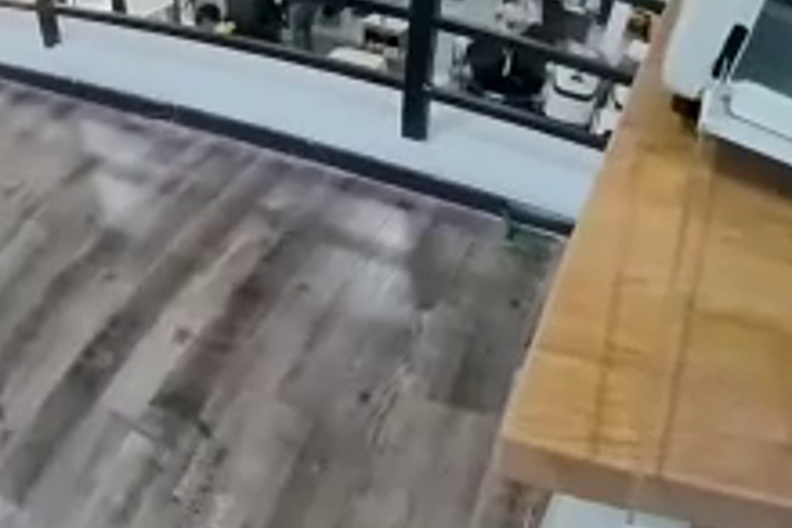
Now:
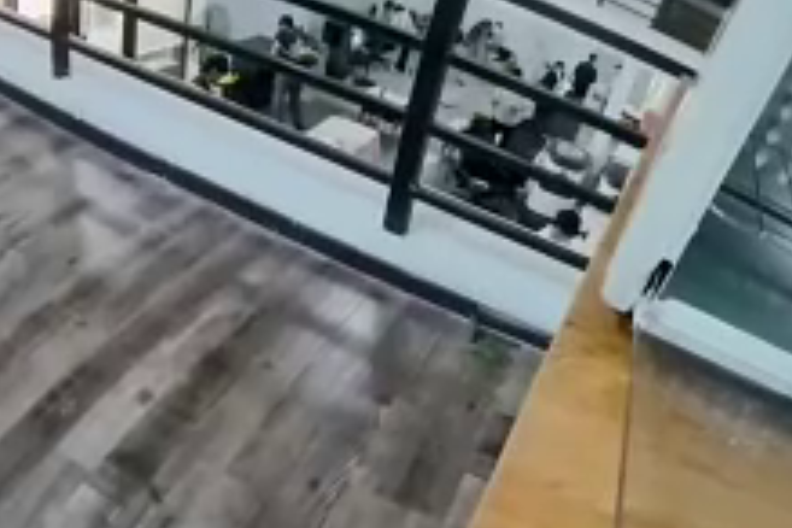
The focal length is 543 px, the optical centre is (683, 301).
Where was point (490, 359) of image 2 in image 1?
[527, 254]
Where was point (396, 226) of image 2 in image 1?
[415, 131]
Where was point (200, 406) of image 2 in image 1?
[239, 337]
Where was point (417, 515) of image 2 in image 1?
[472, 415]
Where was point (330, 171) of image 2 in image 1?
[341, 85]
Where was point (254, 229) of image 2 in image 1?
[272, 155]
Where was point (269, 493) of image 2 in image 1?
[320, 412]
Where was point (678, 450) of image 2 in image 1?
[773, 248]
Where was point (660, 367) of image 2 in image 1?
[733, 165]
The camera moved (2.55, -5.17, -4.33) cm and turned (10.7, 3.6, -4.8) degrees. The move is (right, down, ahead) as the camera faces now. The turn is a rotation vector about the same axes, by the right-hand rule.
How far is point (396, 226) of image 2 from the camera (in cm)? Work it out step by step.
In image 1: (415, 131)
Lens distortion: too large to triangulate
Depth ≈ 128.5 cm
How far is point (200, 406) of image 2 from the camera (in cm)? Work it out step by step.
In image 1: (239, 337)
Lens distortion: too large to triangulate
Depth ≈ 80.4 cm
